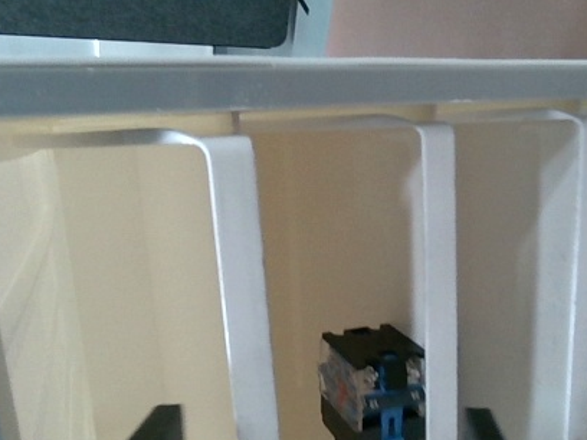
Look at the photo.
**Question:** Depth of the spot at pixel [177, 127] from the viewer?
**Answer:** It's about 15.0 cm away.

**Question:** Distance of the spot at pixel [102, 94] from the lens?
**Answer:** The camera is 12.8 cm from the spot at pixel [102, 94].

**Question:** What's the depth to the spot at pixel [511, 423]?
**Answer:** I'd estimate 24.8 cm.

